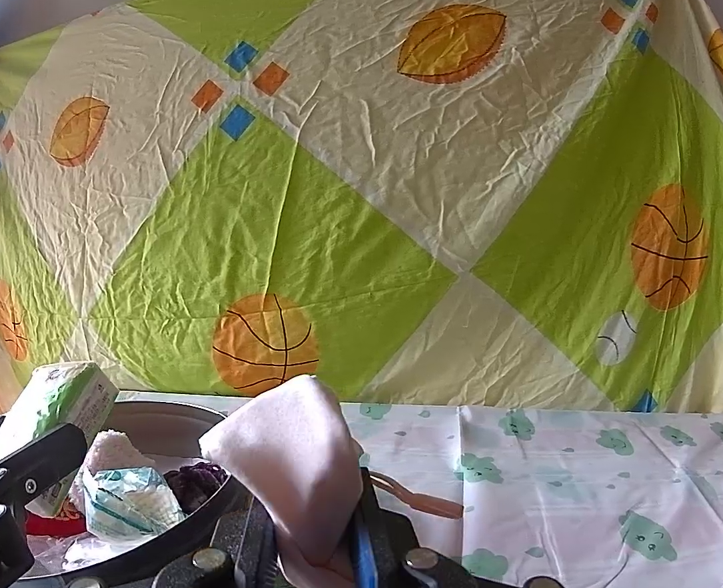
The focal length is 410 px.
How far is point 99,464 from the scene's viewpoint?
0.714ft

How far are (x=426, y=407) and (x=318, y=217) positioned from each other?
265 mm

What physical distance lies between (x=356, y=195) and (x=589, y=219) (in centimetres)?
28.5

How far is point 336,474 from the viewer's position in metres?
0.09

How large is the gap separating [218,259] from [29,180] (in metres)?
0.44

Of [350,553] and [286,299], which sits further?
[286,299]

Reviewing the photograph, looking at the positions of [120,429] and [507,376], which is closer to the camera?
[120,429]

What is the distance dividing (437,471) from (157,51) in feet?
2.16

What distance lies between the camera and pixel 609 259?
0.45 metres

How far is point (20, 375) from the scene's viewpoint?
2.028 feet

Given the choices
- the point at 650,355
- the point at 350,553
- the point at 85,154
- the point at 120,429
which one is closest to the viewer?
the point at 350,553

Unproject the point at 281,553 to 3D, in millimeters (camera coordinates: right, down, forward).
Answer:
(-19, 63, 85)

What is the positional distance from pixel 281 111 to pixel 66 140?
1.250ft

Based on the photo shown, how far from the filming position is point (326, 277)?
0.48 metres

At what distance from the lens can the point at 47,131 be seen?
0.52 metres

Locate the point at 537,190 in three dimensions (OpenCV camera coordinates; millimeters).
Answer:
(205, -127, 437)

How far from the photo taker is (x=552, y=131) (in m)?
0.42

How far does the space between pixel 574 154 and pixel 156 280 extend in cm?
56.2

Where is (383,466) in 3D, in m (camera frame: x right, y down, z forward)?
(0.023, 0.157, 0.353)

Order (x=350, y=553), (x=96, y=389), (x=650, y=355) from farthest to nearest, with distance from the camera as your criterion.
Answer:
1. (x=650, y=355)
2. (x=96, y=389)
3. (x=350, y=553)

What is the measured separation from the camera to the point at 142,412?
1.121 feet

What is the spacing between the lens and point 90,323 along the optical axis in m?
0.54

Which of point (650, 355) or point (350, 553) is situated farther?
point (650, 355)
